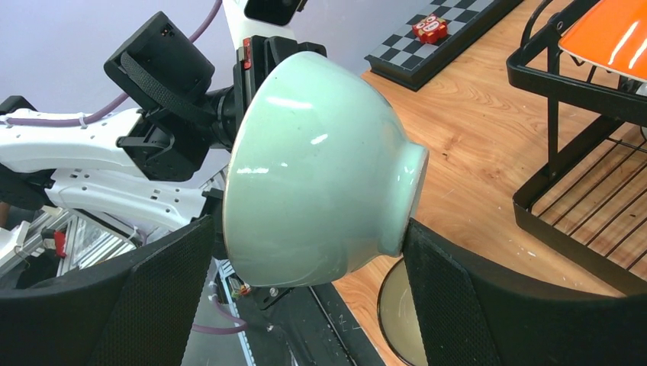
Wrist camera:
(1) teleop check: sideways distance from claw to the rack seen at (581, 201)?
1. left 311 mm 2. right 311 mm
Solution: 2
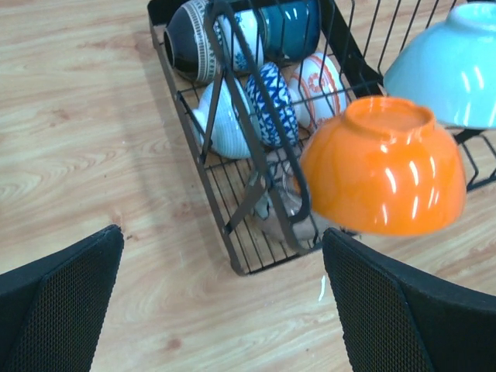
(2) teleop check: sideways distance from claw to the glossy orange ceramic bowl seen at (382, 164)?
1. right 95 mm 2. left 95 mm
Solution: 1
